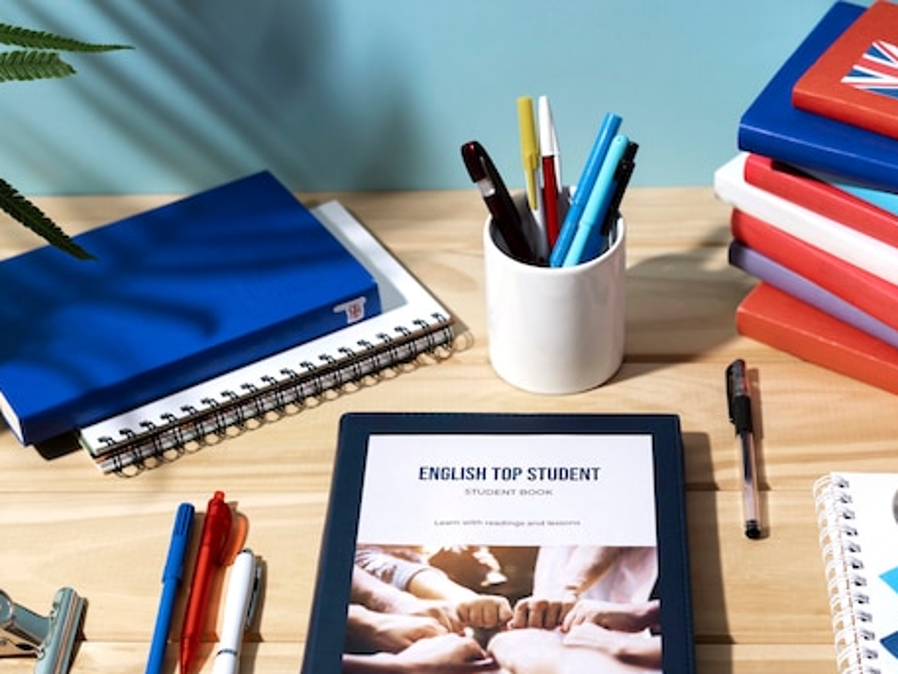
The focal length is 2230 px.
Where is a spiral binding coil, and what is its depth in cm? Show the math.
Location: (274, 397)
Endpoints: (97, 460), (454, 331)
Apparent size = √((454 − 97)² + (460 − 331)²) = 380 px
Real size ≈ 20.0 cm
Distance = focal length × real size ÷ apparent size = 2230 × 20.0 ÷ 380 = 117.4 cm
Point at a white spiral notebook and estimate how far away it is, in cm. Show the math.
Location: (287, 368)
Endpoints: (99, 466), (429, 293)
Apparent size = √((429 − 99)² + (466 − 293)²) = 373 px
Real size ≈ 19.6 cm
Distance = focal length × real size ÷ apparent size = 2230 × 19.6 ÷ 373 = 117.2 cm
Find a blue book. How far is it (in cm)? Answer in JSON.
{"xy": [154, 305], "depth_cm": 118.1}
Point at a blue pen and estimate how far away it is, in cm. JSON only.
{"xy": [166, 608], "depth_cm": 107.2}
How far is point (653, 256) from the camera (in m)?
1.265
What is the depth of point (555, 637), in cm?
103.8
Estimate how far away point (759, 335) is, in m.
1.204
